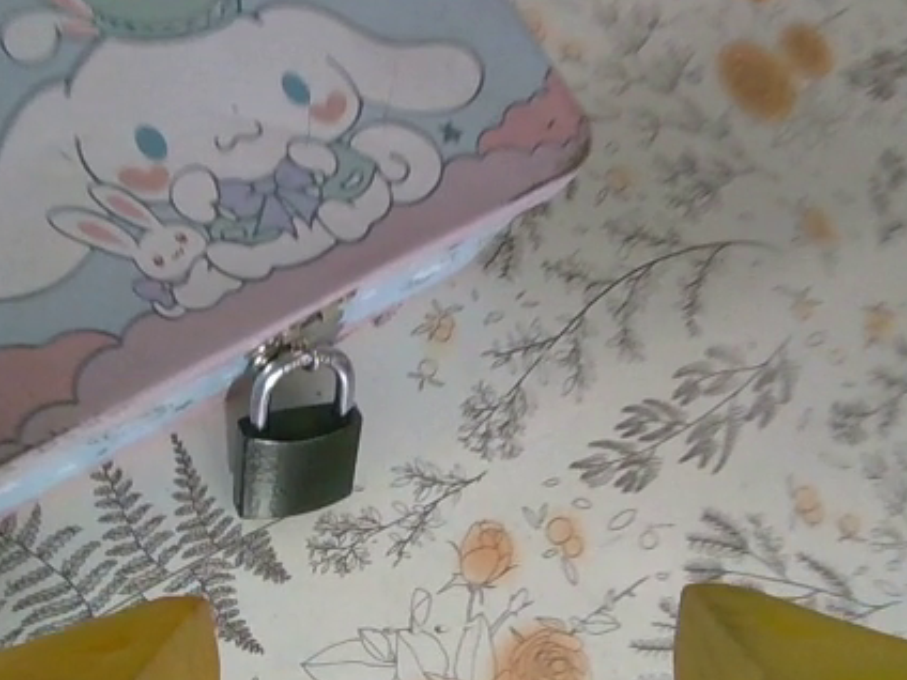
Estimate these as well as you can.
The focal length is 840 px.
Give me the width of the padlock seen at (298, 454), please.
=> 3.1 centimetres
